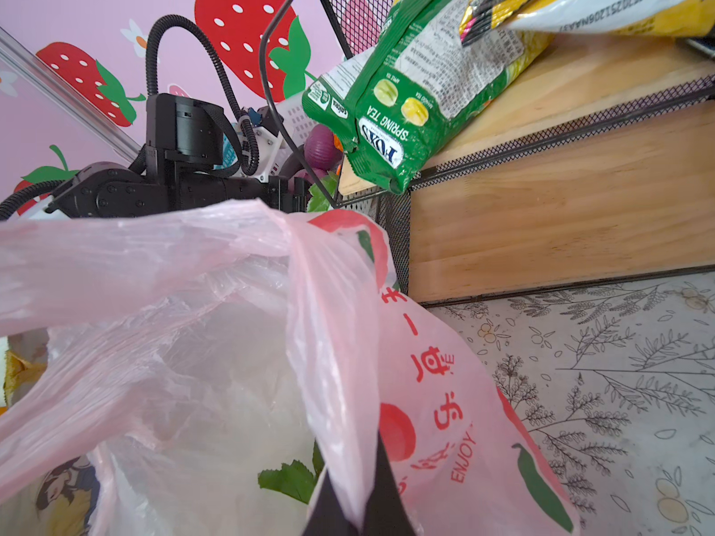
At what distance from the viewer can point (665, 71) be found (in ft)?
0.427

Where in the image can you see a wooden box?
[586,209]

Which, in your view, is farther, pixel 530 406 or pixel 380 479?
pixel 530 406

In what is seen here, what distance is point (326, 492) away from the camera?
0.213ft

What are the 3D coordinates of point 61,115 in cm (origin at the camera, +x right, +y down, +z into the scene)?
(-64.8, -31.5, 65.2)

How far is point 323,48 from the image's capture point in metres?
0.450

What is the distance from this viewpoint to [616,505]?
19.1 centimetres

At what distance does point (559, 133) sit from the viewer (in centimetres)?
15.3

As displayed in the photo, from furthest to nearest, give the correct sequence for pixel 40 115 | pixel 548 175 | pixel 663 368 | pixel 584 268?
pixel 40 115
pixel 548 175
pixel 584 268
pixel 663 368

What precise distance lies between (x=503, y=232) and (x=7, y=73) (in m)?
0.948

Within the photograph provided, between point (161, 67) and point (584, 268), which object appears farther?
point (161, 67)

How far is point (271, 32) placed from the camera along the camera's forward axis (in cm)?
44.0

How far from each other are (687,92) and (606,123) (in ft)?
0.096

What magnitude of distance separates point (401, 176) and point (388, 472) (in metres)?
0.132

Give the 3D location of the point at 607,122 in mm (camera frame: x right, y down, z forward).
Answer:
(122, -67, 145)

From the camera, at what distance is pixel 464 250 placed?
1.035 ft

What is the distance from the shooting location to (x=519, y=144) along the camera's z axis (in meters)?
0.161

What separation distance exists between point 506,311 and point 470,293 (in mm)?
35
